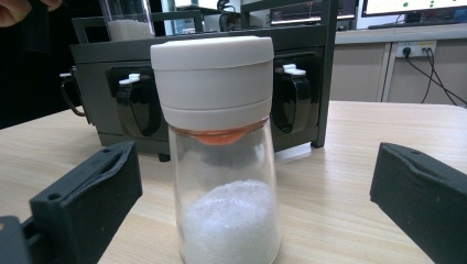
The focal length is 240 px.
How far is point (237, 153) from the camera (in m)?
0.115
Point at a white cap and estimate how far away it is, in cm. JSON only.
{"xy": [213, 72], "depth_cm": 9.7}
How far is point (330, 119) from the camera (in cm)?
41.6
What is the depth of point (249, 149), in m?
0.117
